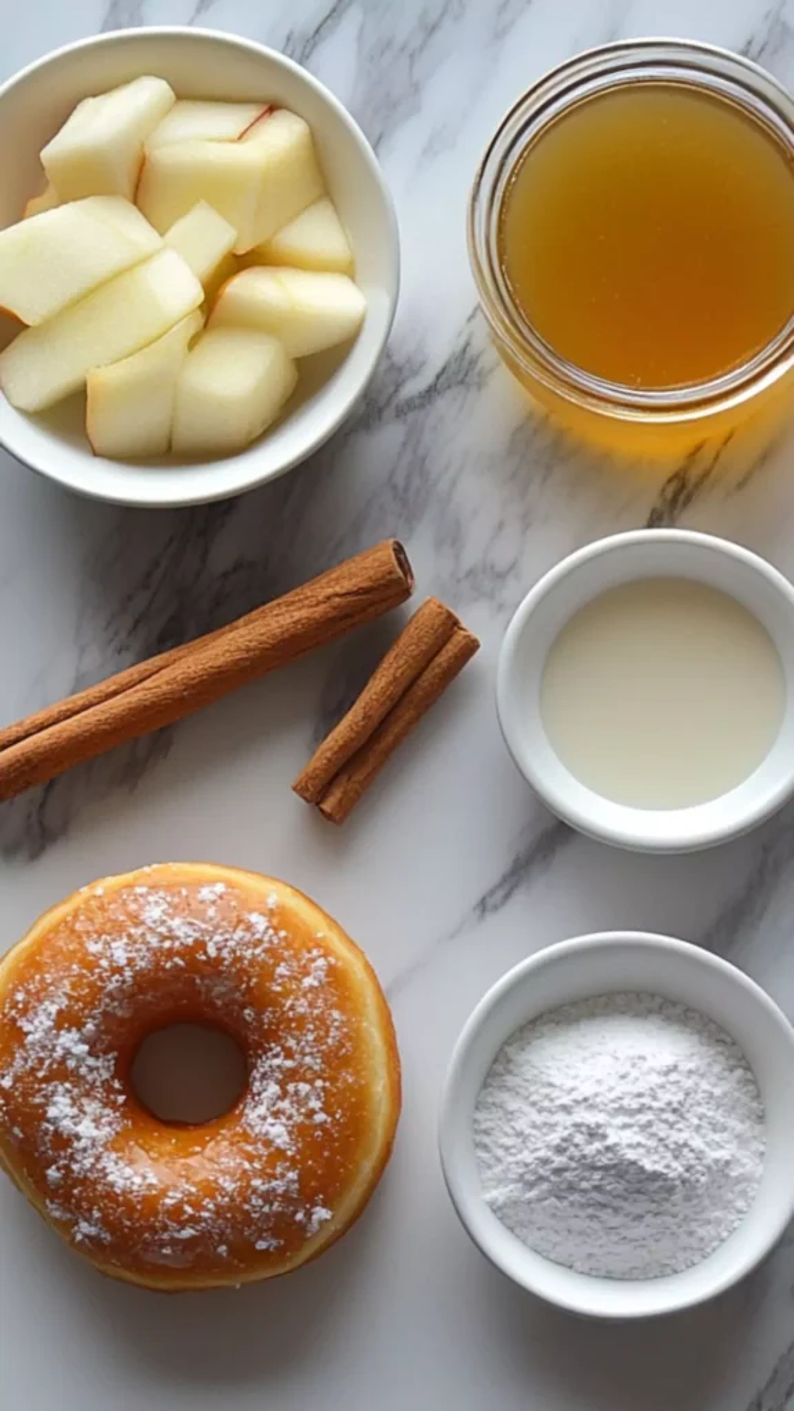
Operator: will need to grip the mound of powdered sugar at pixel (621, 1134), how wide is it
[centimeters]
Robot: ~6.3 cm
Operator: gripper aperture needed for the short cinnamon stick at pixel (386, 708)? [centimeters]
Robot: ~1.4 cm
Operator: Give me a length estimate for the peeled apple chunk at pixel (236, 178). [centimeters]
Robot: ~3.9 cm
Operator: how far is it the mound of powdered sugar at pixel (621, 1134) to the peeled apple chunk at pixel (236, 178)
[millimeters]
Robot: ~220 mm
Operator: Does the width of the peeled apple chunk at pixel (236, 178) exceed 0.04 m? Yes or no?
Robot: no
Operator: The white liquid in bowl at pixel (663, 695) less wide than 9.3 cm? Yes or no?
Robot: yes
